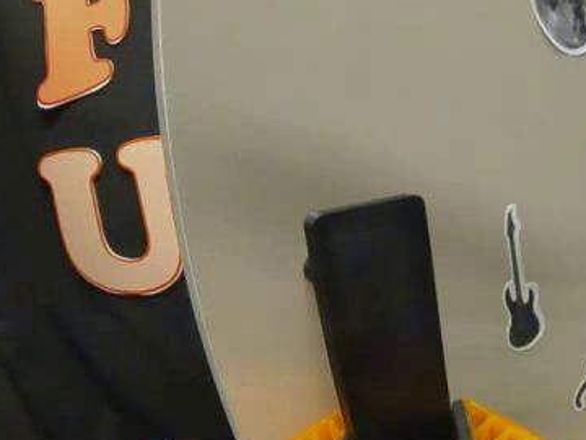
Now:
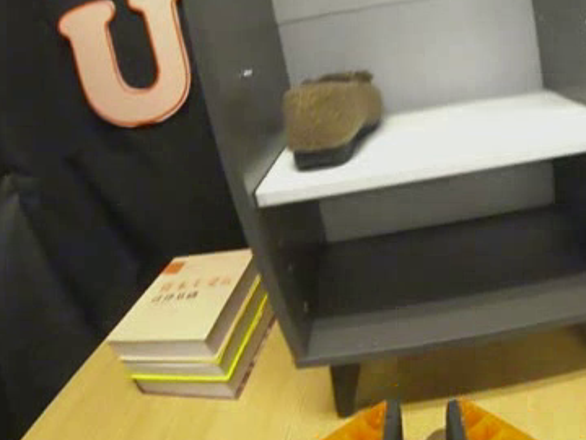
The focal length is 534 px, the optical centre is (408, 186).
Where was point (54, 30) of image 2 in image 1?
[33, 170]
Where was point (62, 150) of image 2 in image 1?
[40, 298]
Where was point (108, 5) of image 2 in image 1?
[94, 157]
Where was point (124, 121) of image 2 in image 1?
[109, 287]
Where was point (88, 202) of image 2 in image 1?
[66, 361]
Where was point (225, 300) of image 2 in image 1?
out of view
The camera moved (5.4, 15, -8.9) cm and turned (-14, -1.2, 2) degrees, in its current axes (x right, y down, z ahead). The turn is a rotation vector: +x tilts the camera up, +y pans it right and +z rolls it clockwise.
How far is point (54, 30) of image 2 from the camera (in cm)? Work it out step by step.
Match in image 1: (33, 170)
Lens distortion: too large to triangulate
Estimated depth ≈ 85.2 cm
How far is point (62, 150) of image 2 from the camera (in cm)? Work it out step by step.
Match in image 1: (40, 298)
Lens distortion: too large to triangulate
Estimated depth ≈ 93.0 cm
